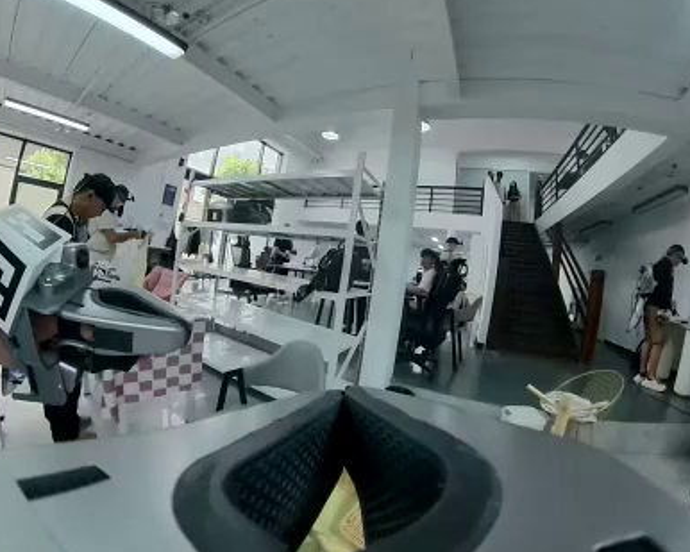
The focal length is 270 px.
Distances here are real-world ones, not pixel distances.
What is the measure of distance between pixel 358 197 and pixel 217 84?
1.796 metres

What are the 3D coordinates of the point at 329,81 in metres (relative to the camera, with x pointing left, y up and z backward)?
(0.149, 1.801, -2.142)

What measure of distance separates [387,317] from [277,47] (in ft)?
7.701

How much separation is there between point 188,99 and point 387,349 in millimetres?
3341

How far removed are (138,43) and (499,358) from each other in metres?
4.975

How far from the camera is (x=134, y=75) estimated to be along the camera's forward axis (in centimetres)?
190.5

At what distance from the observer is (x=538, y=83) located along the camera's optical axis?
154.0cm

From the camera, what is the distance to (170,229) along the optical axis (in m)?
5.185

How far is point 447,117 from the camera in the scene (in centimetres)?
204.5

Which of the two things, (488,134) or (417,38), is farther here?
(488,134)

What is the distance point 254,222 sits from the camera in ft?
7.693

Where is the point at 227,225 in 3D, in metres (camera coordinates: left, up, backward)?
(1.013, 0.422, -2.204)

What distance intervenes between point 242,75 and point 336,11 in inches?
48.31

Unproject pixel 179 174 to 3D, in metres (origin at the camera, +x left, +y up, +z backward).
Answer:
(3.586, 2.143, -5.072)

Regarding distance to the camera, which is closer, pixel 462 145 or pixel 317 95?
pixel 317 95

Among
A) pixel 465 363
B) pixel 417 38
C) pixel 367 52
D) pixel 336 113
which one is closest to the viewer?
pixel 417 38

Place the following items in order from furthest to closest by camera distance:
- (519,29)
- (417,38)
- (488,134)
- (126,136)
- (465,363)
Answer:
(488,134), (126,136), (465,363), (417,38), (519,29)

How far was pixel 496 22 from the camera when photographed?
114.5 cm

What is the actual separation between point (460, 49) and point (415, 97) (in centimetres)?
57.4

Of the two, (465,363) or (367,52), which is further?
(465,363)

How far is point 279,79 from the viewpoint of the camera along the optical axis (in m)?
2.153

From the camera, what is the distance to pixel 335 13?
1.331 meters

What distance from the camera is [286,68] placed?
6.508ft
